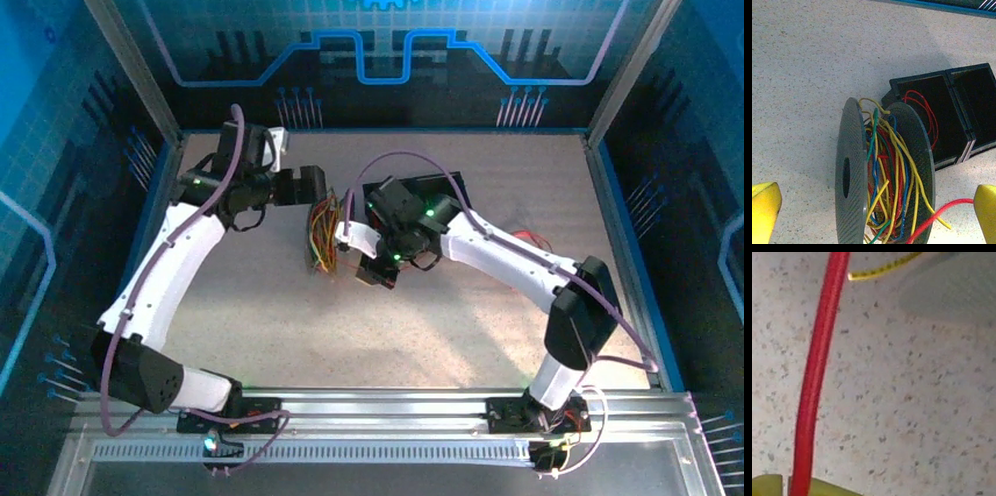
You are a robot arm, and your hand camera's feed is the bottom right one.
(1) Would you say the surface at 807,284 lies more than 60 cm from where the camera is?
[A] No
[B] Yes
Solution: A
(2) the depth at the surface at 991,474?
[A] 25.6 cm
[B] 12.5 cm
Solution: A
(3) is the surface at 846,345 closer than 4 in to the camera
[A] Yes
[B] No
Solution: B
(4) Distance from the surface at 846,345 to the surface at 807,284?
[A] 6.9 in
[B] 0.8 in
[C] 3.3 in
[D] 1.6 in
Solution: D
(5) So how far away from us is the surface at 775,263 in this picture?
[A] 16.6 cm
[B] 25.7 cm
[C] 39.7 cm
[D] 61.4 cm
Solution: B
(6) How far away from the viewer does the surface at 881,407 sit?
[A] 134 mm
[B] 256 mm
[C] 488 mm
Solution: B
